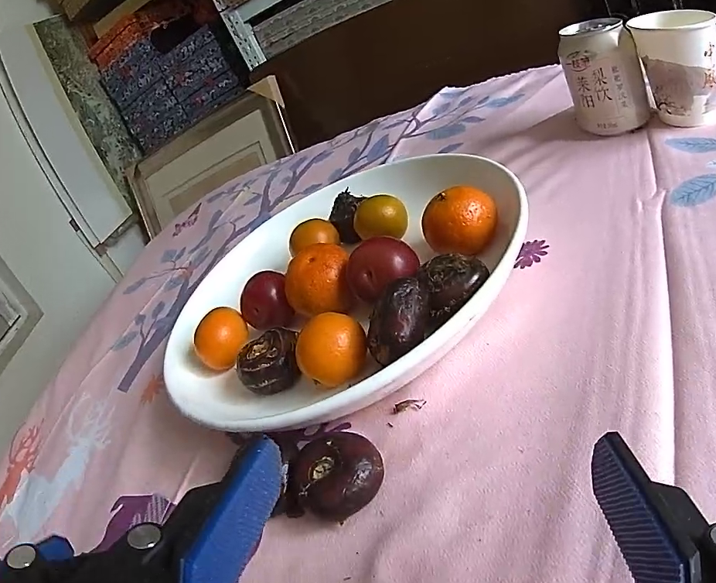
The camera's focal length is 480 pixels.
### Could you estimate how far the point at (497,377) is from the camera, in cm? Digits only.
20.8

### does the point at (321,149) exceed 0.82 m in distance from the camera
no

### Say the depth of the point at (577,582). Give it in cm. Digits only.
12.0

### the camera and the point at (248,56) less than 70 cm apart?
no

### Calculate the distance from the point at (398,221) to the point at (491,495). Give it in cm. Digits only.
19.8

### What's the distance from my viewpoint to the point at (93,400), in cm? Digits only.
40.1

